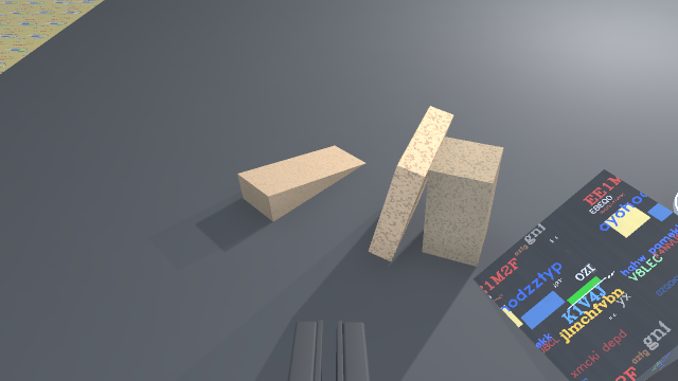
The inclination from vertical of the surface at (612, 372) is 62°.
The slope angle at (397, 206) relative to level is 90°.
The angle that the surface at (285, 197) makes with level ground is 89°.
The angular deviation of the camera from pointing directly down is 50°.
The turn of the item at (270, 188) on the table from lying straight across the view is 43°.
